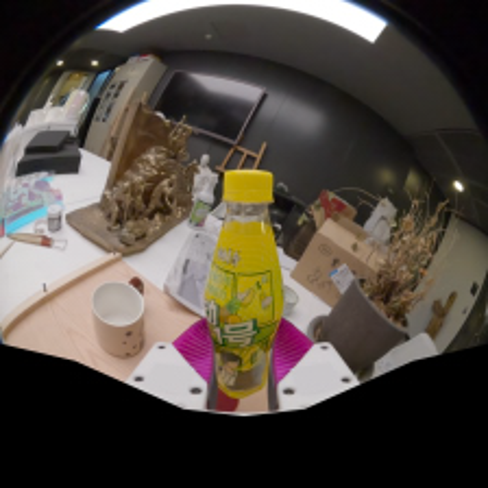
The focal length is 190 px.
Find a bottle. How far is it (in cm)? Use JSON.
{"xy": [242, 290], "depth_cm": 10.5}
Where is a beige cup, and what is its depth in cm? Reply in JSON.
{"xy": [118, 308], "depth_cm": 25.3}
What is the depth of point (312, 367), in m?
0.08
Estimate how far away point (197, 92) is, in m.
1.95
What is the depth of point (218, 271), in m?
0.11
